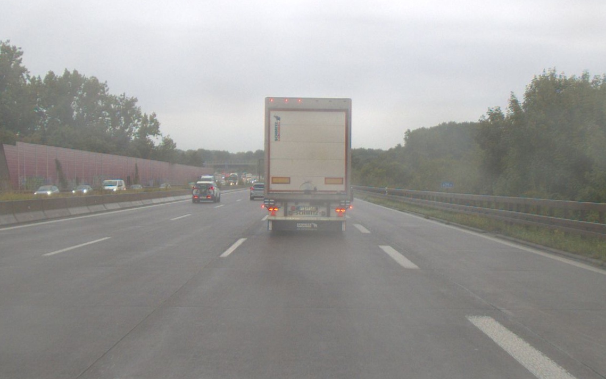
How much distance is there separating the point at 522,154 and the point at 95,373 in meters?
38.1

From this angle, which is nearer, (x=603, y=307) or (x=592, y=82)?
(x=603, y=307)

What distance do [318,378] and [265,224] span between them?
17.8 metres

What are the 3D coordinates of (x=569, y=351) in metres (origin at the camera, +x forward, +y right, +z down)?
(8.03, 2.50, 1.44)

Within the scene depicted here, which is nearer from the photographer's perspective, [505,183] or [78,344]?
[78,344]

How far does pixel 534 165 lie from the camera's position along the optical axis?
40.4 m

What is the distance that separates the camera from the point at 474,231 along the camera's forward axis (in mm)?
28066

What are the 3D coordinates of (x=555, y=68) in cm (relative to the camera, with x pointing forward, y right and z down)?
(4485, 1326, -603)

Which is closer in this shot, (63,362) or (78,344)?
(63,362)

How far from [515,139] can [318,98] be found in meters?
20.9

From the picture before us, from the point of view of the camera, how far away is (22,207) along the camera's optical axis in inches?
1250

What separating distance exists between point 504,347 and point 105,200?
38660mm

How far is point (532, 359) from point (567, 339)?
1.16 m

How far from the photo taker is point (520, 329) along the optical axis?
9.24 meters

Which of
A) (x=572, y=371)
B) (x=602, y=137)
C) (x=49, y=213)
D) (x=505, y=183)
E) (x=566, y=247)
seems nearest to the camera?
(x=572, y=371)

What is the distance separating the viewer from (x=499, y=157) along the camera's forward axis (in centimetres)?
4926

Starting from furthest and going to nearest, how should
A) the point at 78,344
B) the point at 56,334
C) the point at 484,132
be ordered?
1. the point at 484,132
2. the point at 56,334
3. the point at 78,344

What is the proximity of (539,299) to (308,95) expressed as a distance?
13.9 meters

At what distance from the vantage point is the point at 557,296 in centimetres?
1194

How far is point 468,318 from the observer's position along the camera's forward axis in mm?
10052

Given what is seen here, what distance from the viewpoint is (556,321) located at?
32.1 feet

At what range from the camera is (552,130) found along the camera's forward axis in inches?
1621

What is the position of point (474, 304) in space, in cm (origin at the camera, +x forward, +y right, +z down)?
(1107, 222, 142)
